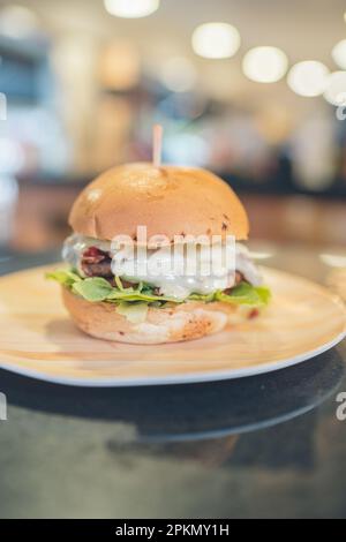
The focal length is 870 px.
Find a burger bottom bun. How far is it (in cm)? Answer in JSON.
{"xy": [155, 320], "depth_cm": 50.2}
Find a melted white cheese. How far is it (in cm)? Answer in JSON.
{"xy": [168, 272], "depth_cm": 51.0}
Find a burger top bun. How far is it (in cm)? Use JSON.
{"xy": [157, 204], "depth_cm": 50.3}
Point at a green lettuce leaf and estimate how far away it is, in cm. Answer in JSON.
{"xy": [148, 291], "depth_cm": 50.7}
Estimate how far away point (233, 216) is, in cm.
52.8
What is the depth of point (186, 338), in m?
0.509
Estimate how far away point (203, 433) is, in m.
0.397
